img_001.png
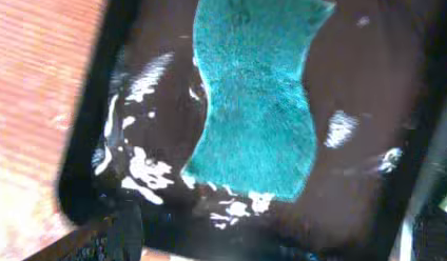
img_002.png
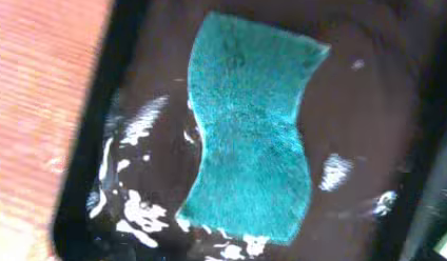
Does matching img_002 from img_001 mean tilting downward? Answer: no
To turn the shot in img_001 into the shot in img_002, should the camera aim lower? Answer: no
